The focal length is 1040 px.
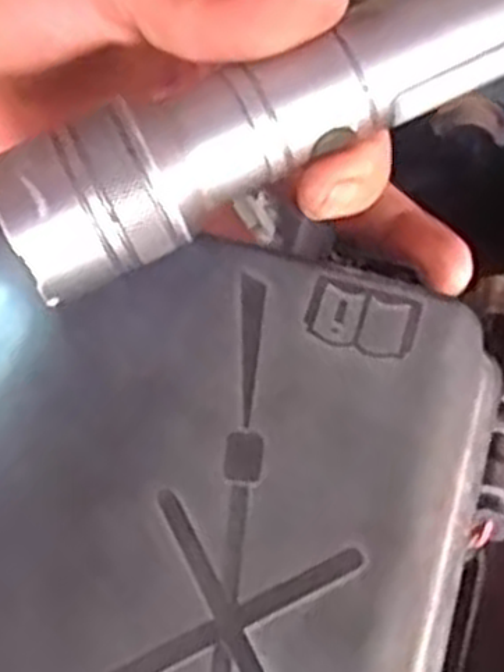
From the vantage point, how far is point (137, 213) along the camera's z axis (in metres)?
0.221

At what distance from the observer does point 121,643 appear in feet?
0.667

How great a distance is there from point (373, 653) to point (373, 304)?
7.4 centimetres

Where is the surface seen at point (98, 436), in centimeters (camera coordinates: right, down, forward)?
(-3.2, 2.1, 22.3)

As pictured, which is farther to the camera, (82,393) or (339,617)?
(82,393)

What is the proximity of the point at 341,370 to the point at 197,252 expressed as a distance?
0.044 m

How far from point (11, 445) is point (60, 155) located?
0.063 m

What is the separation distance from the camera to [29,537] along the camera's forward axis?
0.215 meters

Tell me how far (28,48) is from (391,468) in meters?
0.128

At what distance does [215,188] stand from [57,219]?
0.113ft

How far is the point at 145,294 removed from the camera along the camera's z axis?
239mm

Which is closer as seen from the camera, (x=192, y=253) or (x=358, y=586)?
(x=358, y=586)

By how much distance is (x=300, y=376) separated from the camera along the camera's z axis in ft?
0.752

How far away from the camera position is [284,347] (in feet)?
0.764

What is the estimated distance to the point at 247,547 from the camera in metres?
0.211

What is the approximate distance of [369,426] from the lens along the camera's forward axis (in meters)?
0.224

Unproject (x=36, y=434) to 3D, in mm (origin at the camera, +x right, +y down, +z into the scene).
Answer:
(-46, 21, 228)

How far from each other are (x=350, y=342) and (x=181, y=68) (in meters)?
0.090

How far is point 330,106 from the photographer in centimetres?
22.4

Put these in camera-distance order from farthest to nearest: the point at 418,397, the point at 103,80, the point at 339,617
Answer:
the point at 103,80, the point at 418,397, the point at 339,617

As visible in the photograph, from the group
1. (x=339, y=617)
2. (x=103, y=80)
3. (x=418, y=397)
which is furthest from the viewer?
(x=103, y=80)

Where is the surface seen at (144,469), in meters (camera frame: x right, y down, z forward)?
(-0.022, 0.027, 0.218)
